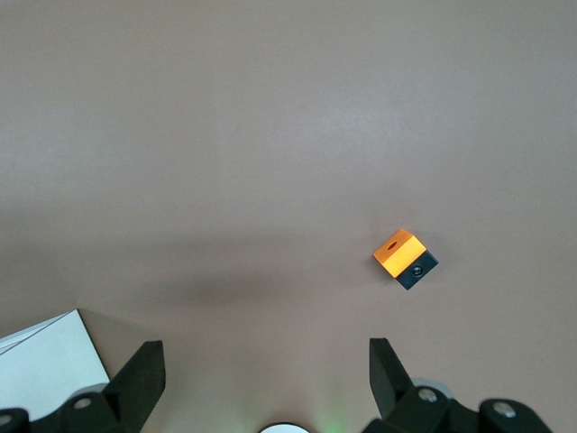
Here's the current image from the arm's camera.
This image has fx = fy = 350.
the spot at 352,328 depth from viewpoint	0.675 m
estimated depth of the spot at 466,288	0.656 m
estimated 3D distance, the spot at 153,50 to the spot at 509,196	0.691 m
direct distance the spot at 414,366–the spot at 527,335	0.225 m
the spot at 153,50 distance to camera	0.613 m
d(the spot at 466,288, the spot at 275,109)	0.487 m
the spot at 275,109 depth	0.621 m
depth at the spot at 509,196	0.629 m
